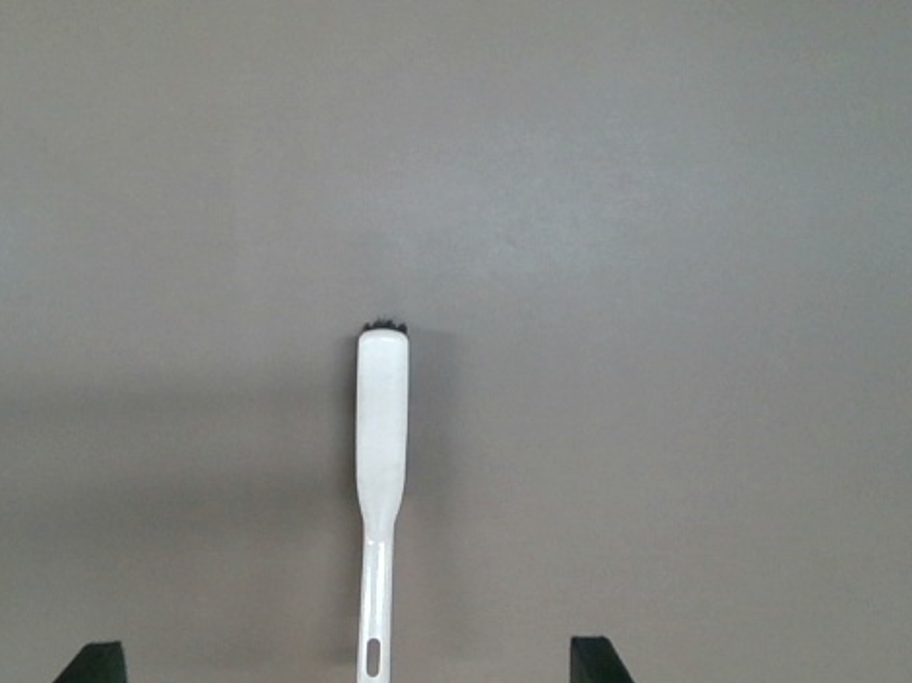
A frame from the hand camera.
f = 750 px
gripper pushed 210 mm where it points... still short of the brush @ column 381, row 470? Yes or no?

Yes.

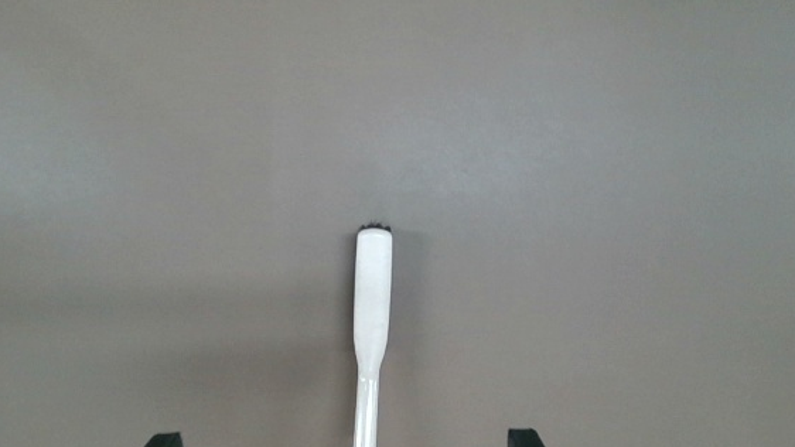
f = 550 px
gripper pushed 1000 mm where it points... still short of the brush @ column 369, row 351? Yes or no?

No.

